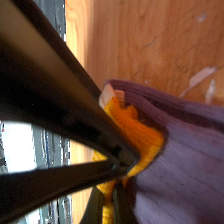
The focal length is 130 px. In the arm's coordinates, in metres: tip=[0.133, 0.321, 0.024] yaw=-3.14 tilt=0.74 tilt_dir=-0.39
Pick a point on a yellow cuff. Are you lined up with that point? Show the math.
Yellow cuff: at (138, 132)
Going straight down, the gripper lands at: (116, 170)
Gap right in the image ≈ 0.026 m
Gap up in the image ≈ 0.045 m
Image right, in the arm's axes = (cos(yaw), sin(yaw)) = (cos(-3.14), sin(-3.14)) = (-1.000, -0.002)
Image up, in the arm's axes = (-sin(yaw), cos(yaw)) = (0.002, -1.000)
Move = gap right × image right + gap up × image up = 0.026 × (-1.000, -0.002) + 0.045 × (0.002, -1.000) = (-0.026, -0.045) m
New position = tip + move = (0.133, 0.321) + (-0.026, -0.045) = (0.107, 0.276) m
Distance to move = √((-0.026)² + (-0.045)²) = 0.052 m
Lined up (within 0.02 m)? 0.052 ≥ 0.02, so no
